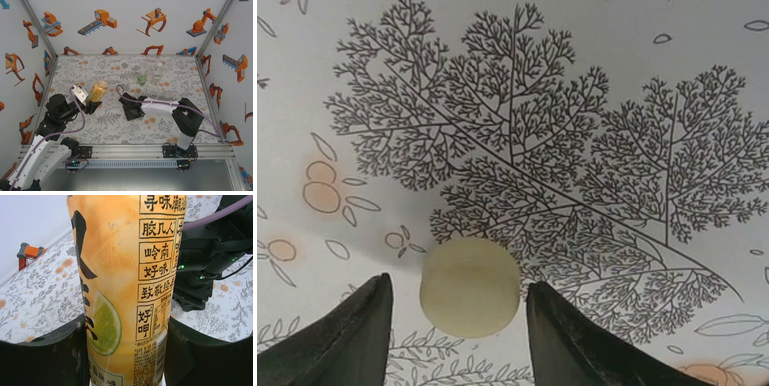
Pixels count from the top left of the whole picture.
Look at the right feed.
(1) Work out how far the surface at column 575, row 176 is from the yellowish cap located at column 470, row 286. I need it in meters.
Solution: Around 0.042 meters
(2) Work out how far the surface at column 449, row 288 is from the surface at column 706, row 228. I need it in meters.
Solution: Around 0.075 meters
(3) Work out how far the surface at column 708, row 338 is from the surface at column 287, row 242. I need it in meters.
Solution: Around 0.137 meters
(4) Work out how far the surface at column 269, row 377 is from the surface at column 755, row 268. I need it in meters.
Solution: Around 0.138 meters
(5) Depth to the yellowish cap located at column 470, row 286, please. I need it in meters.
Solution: Around 0.140 meters
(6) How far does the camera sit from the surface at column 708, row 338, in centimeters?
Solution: Around 17.0 centimeters
